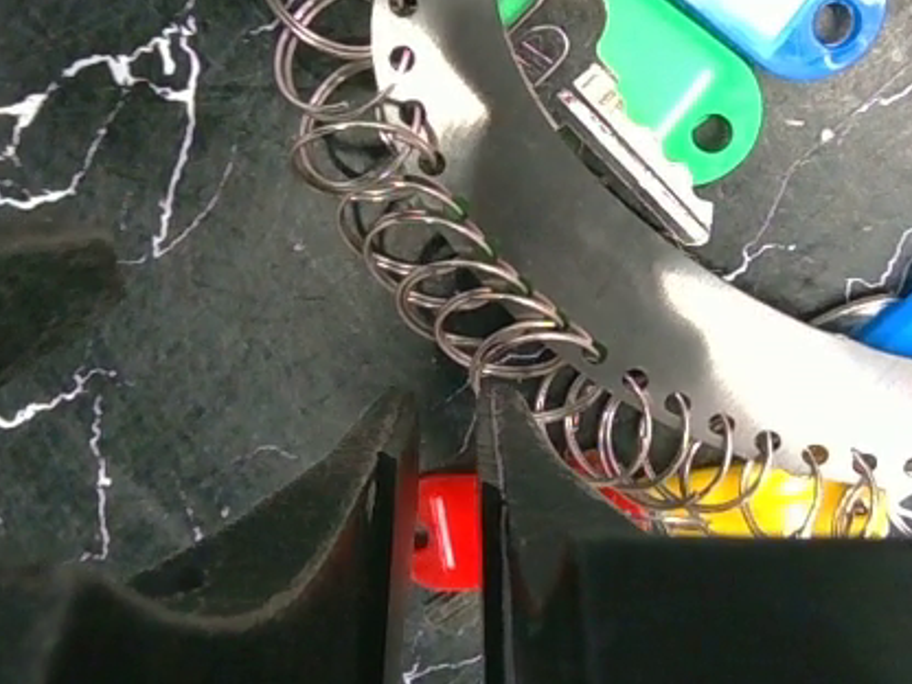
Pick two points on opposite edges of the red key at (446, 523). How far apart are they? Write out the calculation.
Physical span ≈ 2.2 cm
Edges: (446, 474), (446, 590)
Apparent span = 590 - 474 = 116 px
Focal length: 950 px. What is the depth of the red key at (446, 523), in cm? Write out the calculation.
Distance = focal length × physical span / apparent span = 950 × 2.2 / 116 = 18.0 cm
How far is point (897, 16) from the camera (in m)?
0.140
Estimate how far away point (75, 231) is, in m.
0.090
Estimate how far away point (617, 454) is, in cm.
16.8
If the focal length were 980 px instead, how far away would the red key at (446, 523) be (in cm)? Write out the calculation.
Distance = focal length × physical span / apparent span = 980 × 2.2 / 116 = 18.6 cm
